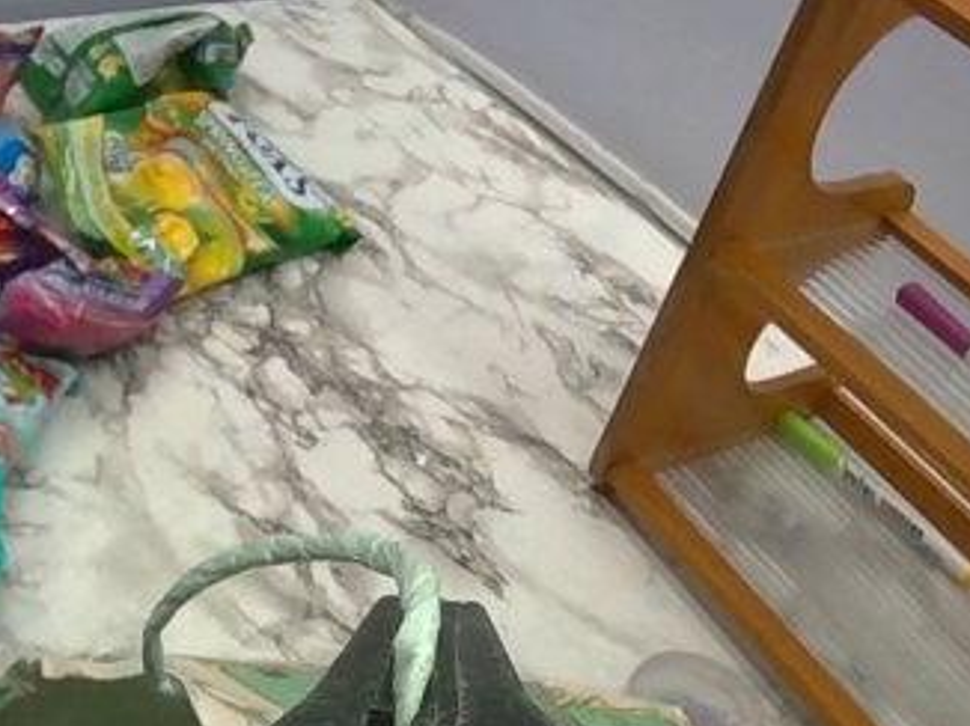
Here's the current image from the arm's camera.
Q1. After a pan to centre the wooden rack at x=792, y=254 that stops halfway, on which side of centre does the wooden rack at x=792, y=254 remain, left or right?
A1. right

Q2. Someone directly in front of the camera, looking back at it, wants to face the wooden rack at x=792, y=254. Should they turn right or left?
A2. left

